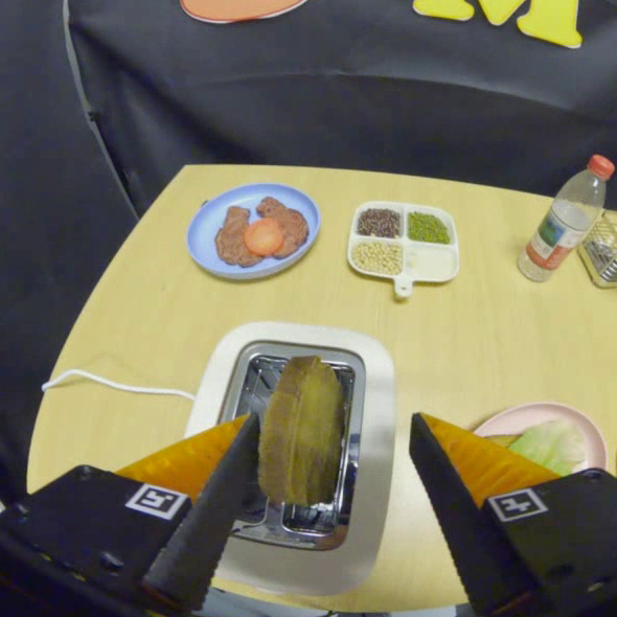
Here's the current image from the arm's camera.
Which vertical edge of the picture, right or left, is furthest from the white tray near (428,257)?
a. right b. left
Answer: b
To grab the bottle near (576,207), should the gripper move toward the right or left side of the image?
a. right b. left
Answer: a
